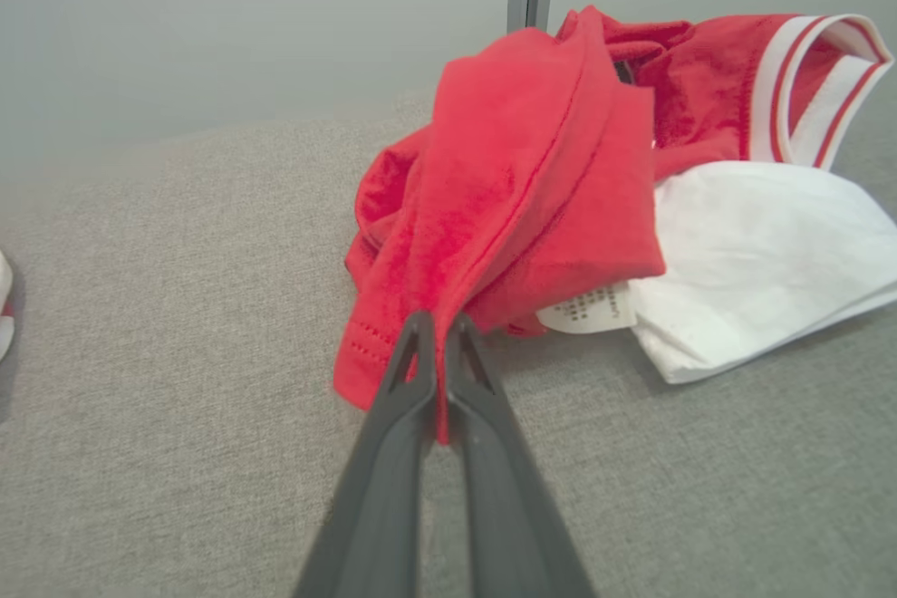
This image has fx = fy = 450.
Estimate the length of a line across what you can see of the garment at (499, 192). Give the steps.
Physical size ≈ 12.5 cm
Edge pixels: (346, 263), (650, 124)
Size in the image = √((650 - 346)² + (263 - 124)²) = 334 px
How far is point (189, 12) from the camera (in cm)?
49.2
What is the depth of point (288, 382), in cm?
17.0
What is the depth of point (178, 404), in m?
0.167
